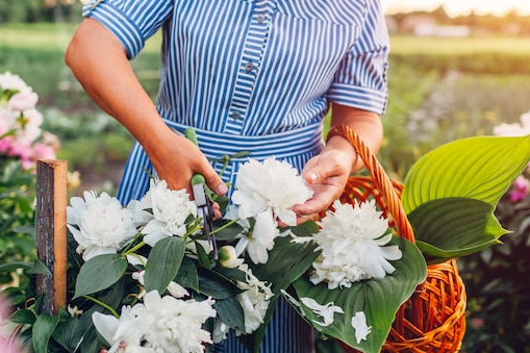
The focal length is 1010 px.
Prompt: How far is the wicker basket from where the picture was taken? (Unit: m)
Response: 1.60 m, roughly.

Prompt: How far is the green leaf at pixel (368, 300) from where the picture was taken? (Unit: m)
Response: 1.53 m, roughly.

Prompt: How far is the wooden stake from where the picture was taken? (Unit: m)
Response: 1.47 m, roughly.

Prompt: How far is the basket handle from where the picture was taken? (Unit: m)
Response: 1.58 m, roughly.

